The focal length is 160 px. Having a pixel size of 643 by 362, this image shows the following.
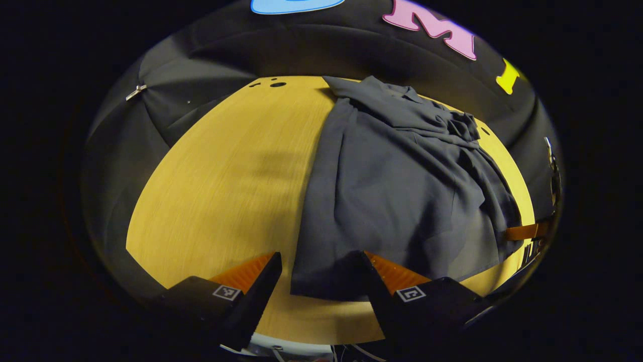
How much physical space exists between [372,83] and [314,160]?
405 mm

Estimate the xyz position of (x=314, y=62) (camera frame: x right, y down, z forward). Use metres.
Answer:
(-0.022, -0.481, 0.404)

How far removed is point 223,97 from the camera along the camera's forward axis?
19.02 inches

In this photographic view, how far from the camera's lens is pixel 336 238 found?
0.453 ft

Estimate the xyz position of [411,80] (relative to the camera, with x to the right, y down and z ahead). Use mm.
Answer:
(328, -430, 397)

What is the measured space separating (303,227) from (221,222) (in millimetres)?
92

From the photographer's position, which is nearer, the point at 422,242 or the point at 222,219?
the point at 422,242

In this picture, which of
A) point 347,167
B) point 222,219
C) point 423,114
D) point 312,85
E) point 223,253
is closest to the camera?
point 223,253

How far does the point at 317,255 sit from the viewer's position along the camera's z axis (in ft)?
0.417

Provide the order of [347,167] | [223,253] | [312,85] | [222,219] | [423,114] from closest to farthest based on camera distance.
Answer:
[223,253], [222,219], [347,167], [423,114], [312,85]

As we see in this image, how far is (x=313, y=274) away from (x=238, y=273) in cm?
6.3

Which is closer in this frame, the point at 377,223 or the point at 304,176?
the point at 377,223

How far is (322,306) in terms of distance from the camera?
0.102 metres

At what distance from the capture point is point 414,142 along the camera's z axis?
0.215 m

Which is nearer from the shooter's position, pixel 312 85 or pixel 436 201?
pixel 436 201

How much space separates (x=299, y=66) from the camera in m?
0.425

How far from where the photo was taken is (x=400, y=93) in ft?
1.281

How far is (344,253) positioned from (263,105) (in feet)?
1.166

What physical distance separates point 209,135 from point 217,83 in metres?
0.441

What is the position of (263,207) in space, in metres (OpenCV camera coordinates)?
(-0.061, 0.027, 0.160)

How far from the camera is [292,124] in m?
0.253

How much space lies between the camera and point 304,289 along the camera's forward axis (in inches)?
4.30

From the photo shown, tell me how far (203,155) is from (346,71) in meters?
0.540
